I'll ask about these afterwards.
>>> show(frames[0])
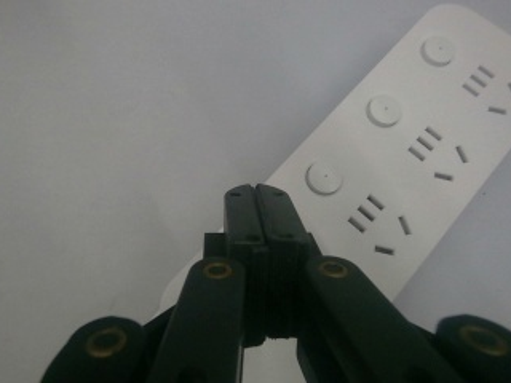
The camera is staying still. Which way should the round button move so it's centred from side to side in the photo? left
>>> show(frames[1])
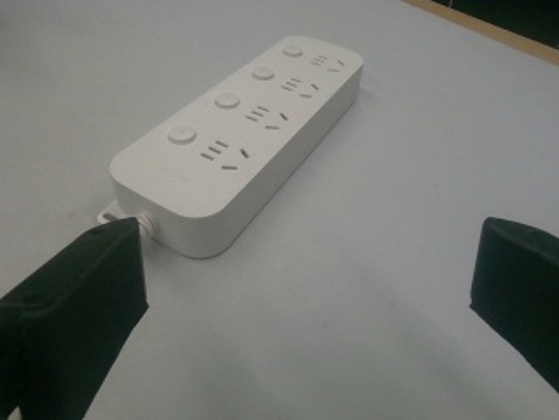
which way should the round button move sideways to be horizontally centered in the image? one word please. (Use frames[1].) right
